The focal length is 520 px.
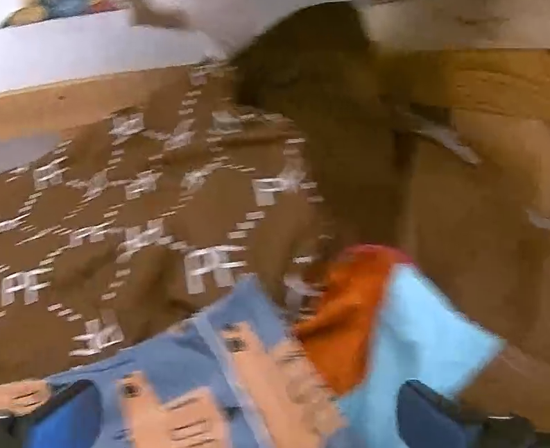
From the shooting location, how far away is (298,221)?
0.946 feet

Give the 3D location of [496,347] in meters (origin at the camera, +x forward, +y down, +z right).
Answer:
(0.163, 0.041, 0.077)

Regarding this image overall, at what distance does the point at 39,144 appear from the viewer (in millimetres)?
557

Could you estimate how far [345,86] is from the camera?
16.89 inches

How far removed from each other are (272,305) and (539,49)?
0.28 m

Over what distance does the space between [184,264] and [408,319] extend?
0.488ft

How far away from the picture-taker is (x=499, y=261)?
0.718 ft

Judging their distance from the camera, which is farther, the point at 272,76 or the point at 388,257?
the point at 272,76

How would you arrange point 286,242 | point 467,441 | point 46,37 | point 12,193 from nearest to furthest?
1. point 467,441
2. point 286,242
3. point 12,193
4. point 46,37

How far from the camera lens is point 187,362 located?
245 mm

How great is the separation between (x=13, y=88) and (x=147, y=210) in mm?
373

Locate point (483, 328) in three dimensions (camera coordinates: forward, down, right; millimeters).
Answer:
(179, 38, 78)

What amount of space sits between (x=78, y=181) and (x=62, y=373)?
266 millimetres

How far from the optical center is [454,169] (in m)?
0.31

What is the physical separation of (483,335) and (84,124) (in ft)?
1.69

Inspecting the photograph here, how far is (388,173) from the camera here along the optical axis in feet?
1.20

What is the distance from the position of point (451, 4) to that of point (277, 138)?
0.27 m

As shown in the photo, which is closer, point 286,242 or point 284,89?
point 286,242

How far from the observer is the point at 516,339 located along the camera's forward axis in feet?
0.54

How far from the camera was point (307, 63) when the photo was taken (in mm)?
441

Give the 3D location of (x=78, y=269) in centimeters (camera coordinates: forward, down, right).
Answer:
(33.8, 3.0, -13.5)

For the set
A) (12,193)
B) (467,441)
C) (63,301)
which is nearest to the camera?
(467,441)
